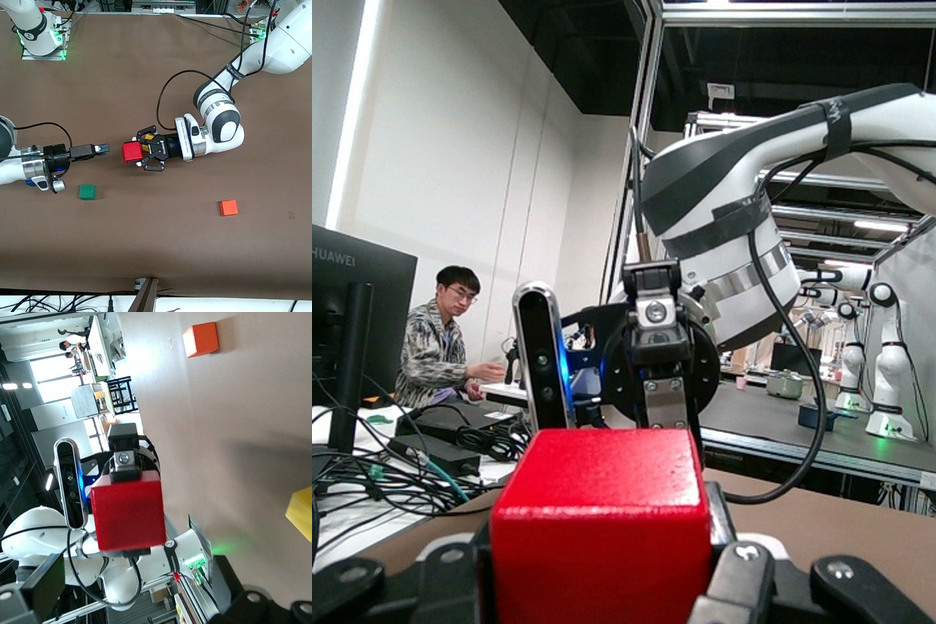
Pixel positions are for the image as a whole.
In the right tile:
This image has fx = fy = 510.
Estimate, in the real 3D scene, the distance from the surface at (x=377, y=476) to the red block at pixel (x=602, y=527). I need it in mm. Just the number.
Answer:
818
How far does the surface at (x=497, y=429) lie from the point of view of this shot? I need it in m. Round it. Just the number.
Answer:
1.19
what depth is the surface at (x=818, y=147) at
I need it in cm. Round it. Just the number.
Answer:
44
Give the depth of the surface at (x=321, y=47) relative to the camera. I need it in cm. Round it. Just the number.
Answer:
280
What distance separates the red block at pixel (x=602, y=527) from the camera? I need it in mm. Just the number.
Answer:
107
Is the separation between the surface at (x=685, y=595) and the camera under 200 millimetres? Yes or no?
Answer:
Yes.
